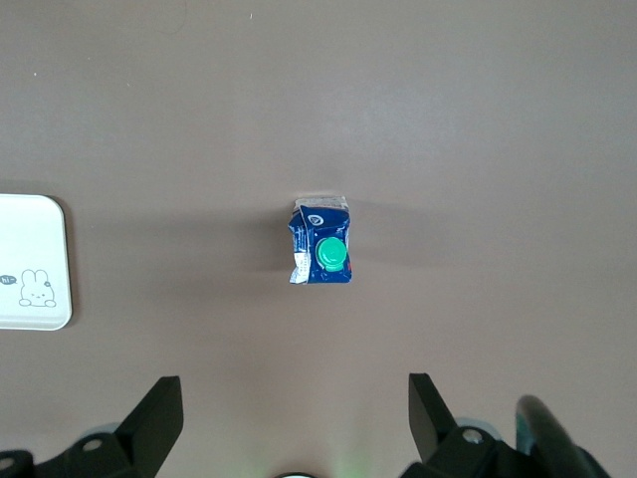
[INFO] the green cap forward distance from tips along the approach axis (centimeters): 23.7
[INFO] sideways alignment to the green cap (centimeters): right: 2.3
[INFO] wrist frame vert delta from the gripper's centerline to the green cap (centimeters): up: 2.3
